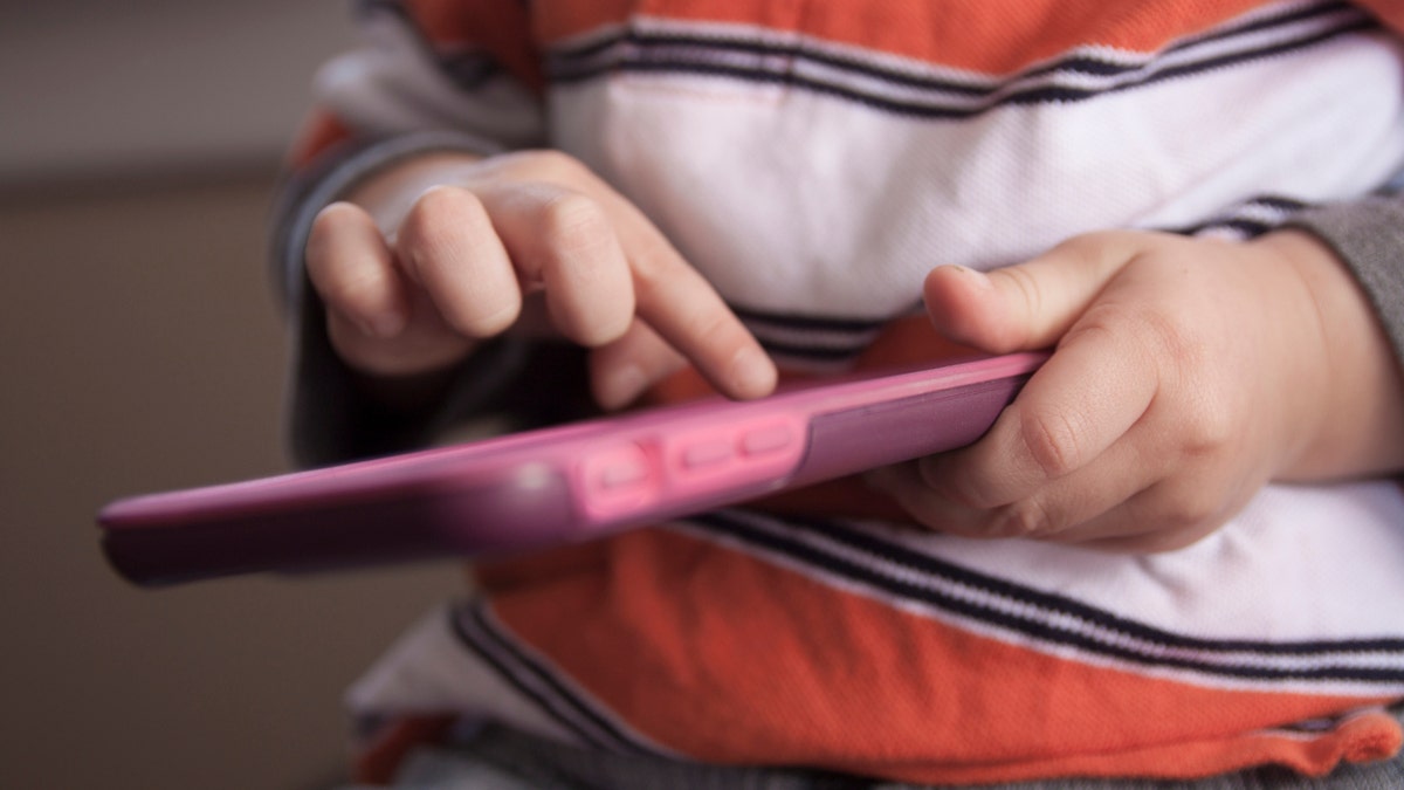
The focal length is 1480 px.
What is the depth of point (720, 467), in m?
0.222
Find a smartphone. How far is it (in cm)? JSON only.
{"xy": [555, 480], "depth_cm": 20.7}
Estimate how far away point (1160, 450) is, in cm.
27.6
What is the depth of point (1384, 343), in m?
0.308
